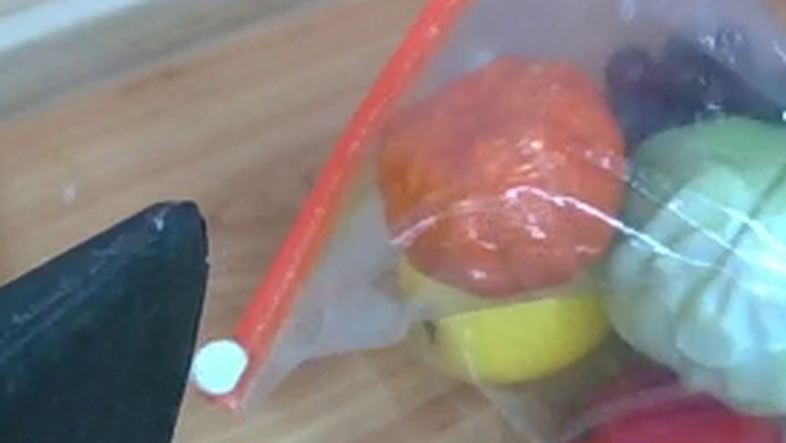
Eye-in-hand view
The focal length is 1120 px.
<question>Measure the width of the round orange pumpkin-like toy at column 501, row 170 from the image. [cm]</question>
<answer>7.6cm</answer>
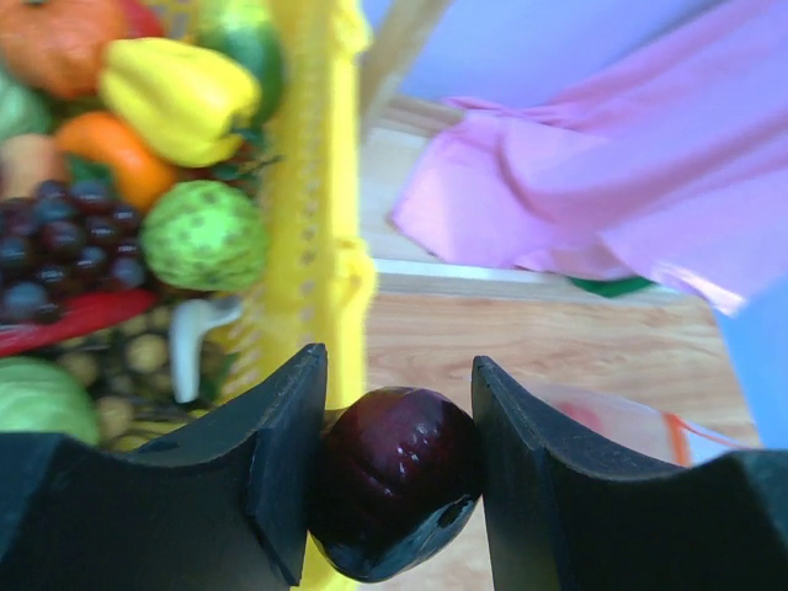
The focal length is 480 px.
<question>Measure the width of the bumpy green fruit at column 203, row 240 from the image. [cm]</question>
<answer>7.7cm</answer>
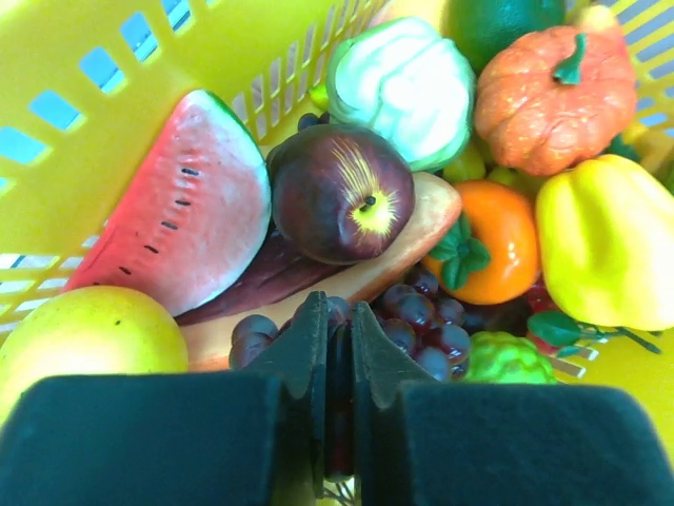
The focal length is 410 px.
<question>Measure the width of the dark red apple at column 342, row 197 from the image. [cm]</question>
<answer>7.2cm</answer>
